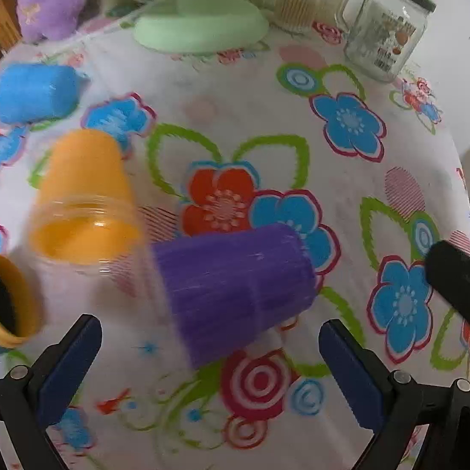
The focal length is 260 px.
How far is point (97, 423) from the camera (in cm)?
14.0
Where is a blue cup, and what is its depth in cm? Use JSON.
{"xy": [33, 91], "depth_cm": 16.8}
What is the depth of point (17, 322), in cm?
14.9
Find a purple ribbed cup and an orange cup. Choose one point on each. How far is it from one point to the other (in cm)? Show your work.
Purple ribbed cup: pixel (236, 290), depth ≈ 10.6 cm
Orange cup: pixel (84, 200), depth ≈ 11.3 cm
Gap in the image plane ≈ 8.1 cm
Depth gap = 11.3 - 10.6 = 0.7 cm
Distance = sqrt(gap in the image plane^2 + depth gap^2) = sqrt(8.1^2 + 0.7^2) = 8.1 cm
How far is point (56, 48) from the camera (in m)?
0.255
